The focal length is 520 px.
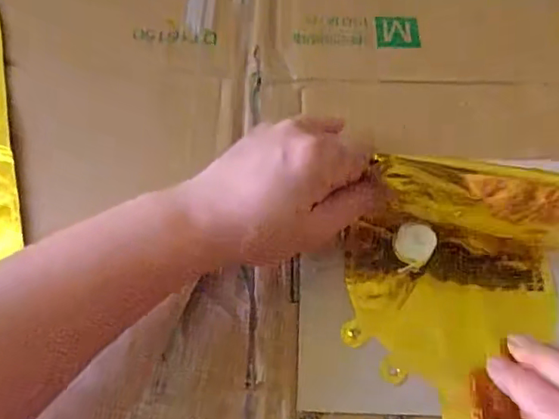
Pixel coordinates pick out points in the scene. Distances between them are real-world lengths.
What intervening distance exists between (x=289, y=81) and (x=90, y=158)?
151 millimetres

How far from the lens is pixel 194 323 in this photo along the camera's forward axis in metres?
0.309

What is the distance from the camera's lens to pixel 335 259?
31.9 cm

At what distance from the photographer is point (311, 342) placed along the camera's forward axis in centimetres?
30.5

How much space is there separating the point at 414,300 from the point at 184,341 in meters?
0.139

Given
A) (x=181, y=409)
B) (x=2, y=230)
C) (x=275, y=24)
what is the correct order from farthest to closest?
1. (x=275, y=24)
2. (x=2, y=230)
3. (x=181, y=409)

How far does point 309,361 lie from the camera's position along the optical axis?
300 mm

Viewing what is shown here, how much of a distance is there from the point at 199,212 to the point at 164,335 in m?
0.087

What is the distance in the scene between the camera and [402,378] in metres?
0.293

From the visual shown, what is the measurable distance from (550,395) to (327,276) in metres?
0.131

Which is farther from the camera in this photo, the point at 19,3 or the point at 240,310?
the point at 19,3

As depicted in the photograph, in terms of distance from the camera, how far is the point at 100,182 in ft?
1.096

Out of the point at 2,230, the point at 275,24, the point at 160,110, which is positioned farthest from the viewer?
the point at 275,24

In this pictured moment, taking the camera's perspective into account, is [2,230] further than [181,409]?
Yes

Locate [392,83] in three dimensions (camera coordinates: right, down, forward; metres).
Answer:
(0.085, -0.094, 0.389)

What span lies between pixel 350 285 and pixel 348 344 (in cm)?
3.5

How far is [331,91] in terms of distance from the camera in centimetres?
38.2

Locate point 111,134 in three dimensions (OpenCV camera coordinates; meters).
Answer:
(-0.113, -0.051, 0.353)

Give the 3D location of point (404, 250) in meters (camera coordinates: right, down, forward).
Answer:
(0.077, 0.025, 0.321)

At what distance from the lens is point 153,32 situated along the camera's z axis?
403 mm

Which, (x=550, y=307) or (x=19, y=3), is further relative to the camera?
(x=19, y=3)

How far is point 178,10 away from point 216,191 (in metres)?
0.215

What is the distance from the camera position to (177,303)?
31.0cm
